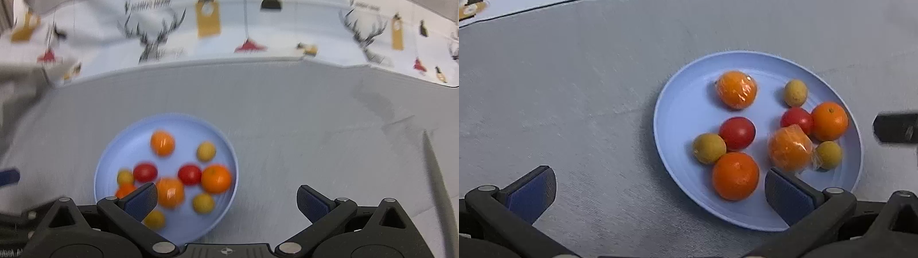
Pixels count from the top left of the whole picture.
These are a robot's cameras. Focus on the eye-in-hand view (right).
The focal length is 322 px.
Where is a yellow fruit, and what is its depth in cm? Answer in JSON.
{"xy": [709, 147], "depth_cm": 26.5}
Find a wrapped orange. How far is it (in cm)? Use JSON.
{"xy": [790, 149], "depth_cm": 25.3}
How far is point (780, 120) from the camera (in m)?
0.313
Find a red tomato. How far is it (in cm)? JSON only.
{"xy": [737, 133], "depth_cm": 27.4}
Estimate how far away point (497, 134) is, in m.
0.285
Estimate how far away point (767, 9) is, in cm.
45.3
